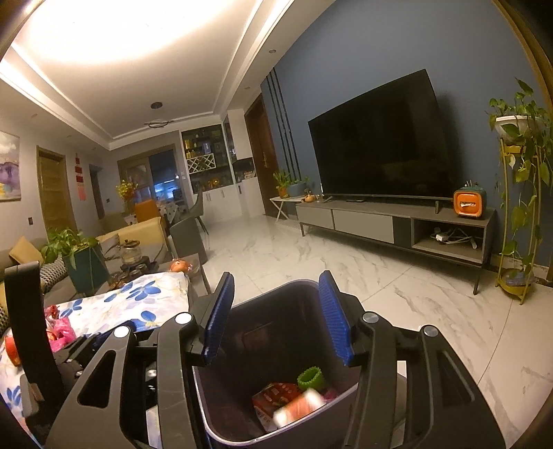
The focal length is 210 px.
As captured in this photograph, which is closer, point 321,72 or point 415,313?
point 415,313

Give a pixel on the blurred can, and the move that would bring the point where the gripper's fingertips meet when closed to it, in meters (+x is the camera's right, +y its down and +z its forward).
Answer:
[298,407], offset (0.035, 0.258, 0.123)

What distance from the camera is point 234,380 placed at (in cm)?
31.3

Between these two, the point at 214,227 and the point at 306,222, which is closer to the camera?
the point at 306,222

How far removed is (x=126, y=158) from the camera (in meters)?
4.004

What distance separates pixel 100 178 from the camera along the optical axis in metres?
3.761

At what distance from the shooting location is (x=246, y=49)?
2.130 m

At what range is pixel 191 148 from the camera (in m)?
4.549

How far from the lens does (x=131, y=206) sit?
3.652 metres

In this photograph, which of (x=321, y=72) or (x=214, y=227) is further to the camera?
(x=214, y=227)

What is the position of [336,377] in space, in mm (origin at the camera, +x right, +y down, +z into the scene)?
(114, 285, 318)

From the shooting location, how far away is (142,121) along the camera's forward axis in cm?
341.3

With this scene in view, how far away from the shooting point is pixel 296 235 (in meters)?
2.540

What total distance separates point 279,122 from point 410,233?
2.552 meters

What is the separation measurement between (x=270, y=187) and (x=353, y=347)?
13.398 ft

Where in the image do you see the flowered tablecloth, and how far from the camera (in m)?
(138, 303), 0.354 m

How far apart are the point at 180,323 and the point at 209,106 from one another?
4889mm

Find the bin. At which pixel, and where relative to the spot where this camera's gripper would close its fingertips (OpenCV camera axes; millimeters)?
(276, 331), offset (0, 152, 222)

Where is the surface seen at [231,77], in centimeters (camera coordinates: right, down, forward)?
(-74.8, -248.2, 288.3)

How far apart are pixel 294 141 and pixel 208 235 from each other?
2175mm
